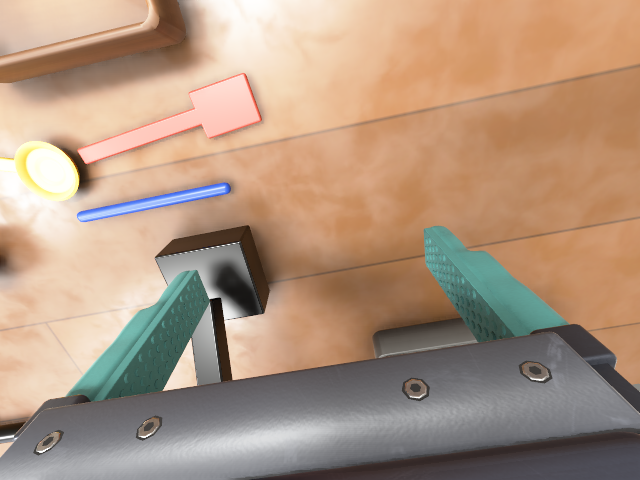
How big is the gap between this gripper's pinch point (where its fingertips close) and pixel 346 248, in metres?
0.165

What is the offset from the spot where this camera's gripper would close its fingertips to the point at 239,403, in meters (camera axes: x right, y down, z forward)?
(-0.011, 0.018, -0.093)

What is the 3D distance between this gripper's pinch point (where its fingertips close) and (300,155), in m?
0.152

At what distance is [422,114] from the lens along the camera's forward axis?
10.32 inches

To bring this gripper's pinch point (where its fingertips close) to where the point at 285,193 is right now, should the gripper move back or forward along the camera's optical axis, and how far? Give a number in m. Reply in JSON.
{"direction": "forward", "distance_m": 0.137}

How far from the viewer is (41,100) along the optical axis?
25.4cm

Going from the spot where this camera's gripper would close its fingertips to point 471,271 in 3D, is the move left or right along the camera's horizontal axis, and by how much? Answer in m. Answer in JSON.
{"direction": "right", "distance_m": 0.057}

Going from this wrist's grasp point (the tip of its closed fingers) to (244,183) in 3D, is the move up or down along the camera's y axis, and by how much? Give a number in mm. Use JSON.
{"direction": "up", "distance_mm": 66}

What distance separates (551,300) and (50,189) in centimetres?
52.0

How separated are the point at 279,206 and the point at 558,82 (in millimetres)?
259

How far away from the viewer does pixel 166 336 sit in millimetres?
118

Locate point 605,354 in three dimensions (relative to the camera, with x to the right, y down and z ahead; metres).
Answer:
(0.062, 0.025, 0.066)

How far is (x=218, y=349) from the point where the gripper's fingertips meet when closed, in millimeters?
148

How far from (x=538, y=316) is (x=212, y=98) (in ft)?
0.854

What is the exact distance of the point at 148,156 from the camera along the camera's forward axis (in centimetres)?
27.3

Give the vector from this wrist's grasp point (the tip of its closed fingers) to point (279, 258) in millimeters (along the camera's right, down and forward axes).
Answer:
(-38, 6, 165)

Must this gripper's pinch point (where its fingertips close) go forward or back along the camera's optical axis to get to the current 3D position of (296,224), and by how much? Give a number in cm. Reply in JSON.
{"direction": "forward", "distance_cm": 15.0}

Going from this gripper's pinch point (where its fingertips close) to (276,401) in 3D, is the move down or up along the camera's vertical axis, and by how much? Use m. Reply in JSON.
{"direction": "down", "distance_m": 0.017}

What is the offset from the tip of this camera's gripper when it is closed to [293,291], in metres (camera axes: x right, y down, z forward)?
(-0.025, 0.043, 0.182)

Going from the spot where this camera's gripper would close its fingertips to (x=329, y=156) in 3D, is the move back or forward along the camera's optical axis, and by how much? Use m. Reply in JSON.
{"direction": "forward", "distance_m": 0.123}
